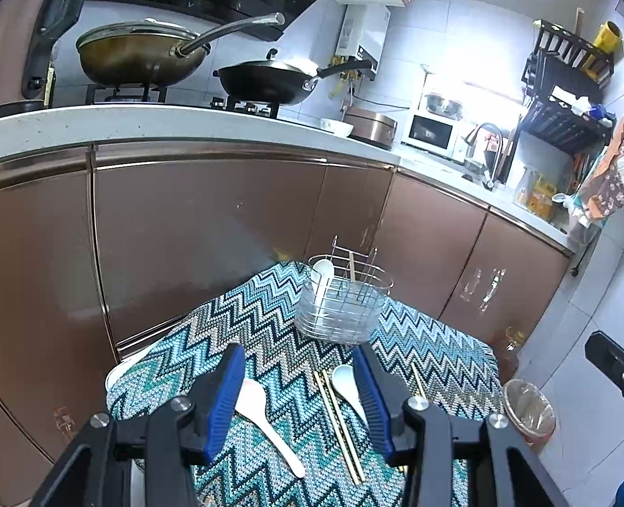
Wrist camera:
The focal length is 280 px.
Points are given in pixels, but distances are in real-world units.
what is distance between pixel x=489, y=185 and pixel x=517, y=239 Straight line: 44.8 centimetres.
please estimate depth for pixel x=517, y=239 About 95.7 centimetres.
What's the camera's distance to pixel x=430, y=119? Depth: 151.1 centimetres.
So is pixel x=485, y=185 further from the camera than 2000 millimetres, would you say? Nope
